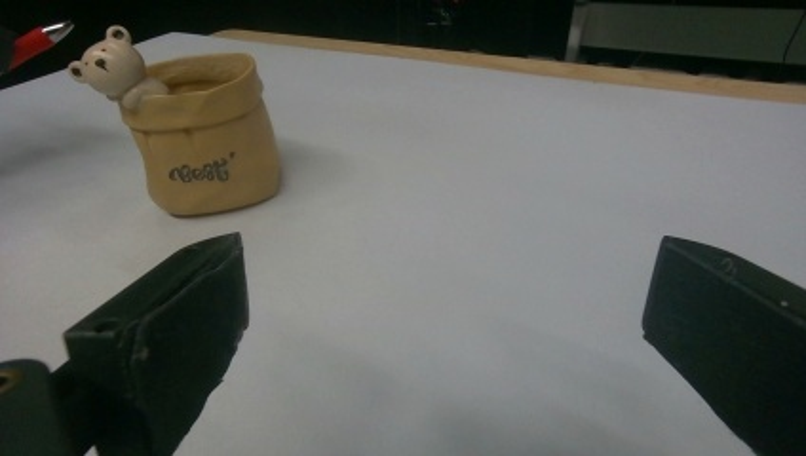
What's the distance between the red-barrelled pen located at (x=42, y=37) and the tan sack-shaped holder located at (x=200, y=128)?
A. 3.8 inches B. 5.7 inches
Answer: B
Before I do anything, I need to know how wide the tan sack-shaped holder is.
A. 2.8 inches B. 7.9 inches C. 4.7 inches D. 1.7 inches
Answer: A
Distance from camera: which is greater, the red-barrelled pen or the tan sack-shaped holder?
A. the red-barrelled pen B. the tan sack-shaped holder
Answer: A
